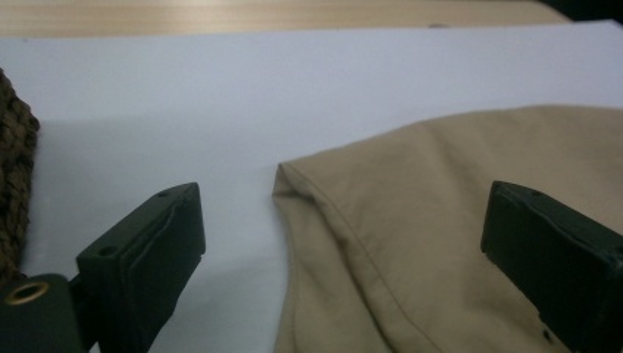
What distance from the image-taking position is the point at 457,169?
0.17 metres

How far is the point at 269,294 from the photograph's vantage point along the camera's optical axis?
0.12 m

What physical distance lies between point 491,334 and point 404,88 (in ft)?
0.52

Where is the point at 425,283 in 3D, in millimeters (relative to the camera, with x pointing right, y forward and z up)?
(45, 126, -42)

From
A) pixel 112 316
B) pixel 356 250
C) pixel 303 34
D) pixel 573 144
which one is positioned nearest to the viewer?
pixel 112 316

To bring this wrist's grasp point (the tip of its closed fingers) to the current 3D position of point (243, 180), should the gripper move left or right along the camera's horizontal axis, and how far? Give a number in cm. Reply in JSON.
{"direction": "left", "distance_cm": 4.2}

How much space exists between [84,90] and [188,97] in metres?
0.05

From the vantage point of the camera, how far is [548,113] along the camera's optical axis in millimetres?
215

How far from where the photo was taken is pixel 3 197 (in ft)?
0.34

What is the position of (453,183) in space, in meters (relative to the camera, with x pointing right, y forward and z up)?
(0.071, 0.160, -0.003)

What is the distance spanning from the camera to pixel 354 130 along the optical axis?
0.19 metres

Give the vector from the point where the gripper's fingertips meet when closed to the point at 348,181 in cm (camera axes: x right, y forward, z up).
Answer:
(0.8, 3.4, 0.5)

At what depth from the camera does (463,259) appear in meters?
0.13

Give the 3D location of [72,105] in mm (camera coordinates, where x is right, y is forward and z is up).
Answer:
(-119, 158, 36)

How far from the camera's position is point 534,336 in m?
0.11

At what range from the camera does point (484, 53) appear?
281mm

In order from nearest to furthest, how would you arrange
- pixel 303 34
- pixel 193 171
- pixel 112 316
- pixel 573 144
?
pixel 112 316 < pixel 193 171 < pixel 573 144 < pixel 303 34

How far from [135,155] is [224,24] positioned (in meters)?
0.17

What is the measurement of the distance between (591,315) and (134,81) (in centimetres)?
20.8

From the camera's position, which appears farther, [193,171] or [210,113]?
[210,113]

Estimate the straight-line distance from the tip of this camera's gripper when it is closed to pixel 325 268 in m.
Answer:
0.03

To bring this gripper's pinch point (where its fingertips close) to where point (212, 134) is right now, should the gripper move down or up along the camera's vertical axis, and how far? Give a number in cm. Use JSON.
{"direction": "up", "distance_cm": 2.9}

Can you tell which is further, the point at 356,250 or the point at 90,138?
the point at 90,138

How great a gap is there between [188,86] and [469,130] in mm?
166

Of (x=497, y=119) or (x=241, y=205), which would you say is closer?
(x=241, y=205)

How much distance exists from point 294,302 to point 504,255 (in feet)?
0.23

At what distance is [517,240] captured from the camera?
8.3 cm
